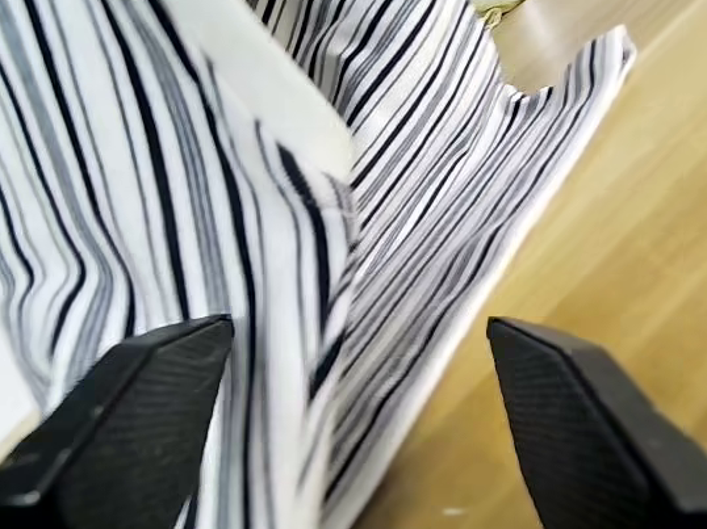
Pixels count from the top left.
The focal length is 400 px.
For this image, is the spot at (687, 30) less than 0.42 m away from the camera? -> yep
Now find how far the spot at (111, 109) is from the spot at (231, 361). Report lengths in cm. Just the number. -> 8.3
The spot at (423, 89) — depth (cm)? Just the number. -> 20.7
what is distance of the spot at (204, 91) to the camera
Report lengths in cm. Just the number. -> 11.7
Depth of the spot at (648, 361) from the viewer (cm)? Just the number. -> 9.9
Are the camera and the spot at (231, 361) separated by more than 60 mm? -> yep
